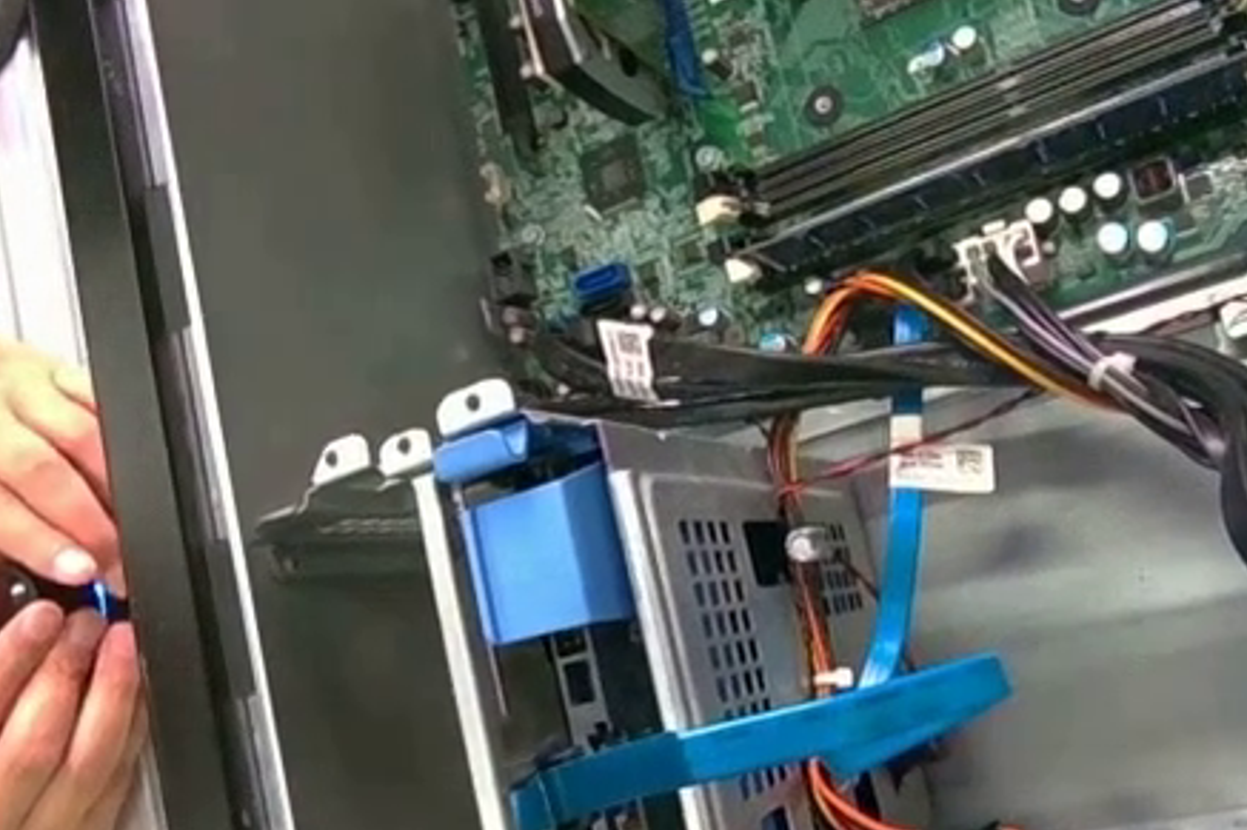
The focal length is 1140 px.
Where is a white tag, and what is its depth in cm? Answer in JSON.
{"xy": [928, 466], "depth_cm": 27.2}
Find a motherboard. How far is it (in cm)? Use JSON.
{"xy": [789, 49], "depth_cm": 33.9}
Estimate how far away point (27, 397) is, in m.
0.46
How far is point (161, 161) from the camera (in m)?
0.24
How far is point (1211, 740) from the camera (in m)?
0.30
